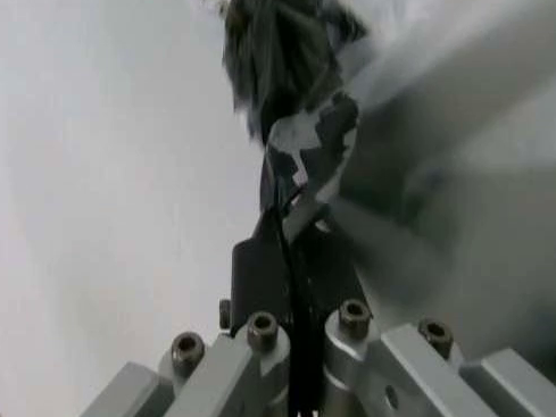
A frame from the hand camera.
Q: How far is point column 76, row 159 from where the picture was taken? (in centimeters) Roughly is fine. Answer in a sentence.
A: The z-distance from the camera to point column 76, row 159 is 30 centimeters.
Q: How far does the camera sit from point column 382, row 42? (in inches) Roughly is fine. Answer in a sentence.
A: The range from the camera to point column 382, row 42 is 6 inches.
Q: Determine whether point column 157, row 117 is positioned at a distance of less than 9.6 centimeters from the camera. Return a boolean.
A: False
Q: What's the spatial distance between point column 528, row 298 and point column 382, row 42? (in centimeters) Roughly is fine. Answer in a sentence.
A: A string stretched from point column 528, row 298 to point column 382, row 42 would measure 9 centimeters.
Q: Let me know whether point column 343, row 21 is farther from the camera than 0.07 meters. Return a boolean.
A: True
